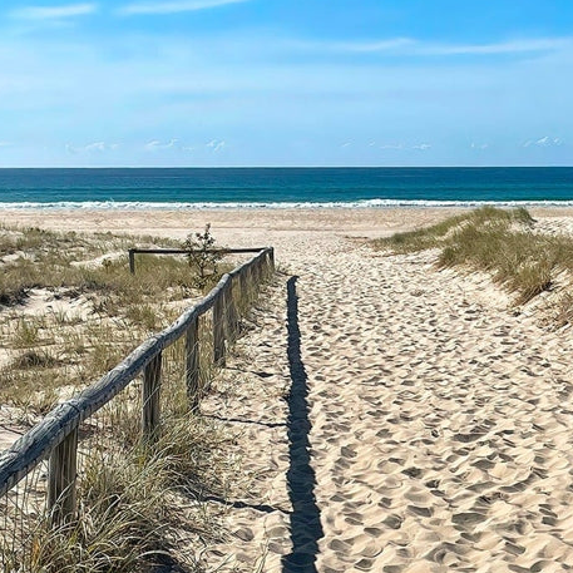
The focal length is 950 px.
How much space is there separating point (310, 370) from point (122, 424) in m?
3.15

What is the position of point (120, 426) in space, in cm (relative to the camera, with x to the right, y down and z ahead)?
(-110, 93, 675)

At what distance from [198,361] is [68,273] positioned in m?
8.82

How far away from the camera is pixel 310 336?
11.7m

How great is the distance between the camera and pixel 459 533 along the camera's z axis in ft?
17.2

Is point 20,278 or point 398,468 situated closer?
point 398,468

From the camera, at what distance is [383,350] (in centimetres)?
1064

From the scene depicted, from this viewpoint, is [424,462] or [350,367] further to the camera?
[350,367]

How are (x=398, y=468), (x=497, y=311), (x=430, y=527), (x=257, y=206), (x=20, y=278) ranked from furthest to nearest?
(x=257, y=206) → (x=20, y=278) → (x=497, y=311) → (x=398, y=468) → (x=430, y=527)

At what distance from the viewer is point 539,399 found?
26.5ft

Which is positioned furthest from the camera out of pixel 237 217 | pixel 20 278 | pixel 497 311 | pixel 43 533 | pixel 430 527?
pixel 237 217

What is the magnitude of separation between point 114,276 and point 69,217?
127 ft

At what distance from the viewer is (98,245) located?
84.9 ft

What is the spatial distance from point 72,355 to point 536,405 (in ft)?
15.7

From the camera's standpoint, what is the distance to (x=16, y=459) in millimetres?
4024

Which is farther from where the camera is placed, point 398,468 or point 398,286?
point 398,286

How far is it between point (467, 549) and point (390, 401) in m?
3.26

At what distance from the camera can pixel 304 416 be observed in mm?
7802

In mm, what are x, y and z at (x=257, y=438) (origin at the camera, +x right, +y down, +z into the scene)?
(-199, 1102, 7234)

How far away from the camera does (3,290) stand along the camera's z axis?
1442cm

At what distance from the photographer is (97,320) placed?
1261 centimetres

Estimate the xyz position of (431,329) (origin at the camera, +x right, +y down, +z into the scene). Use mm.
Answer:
(1836, 538, 11998)

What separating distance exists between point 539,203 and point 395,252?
36166 mm
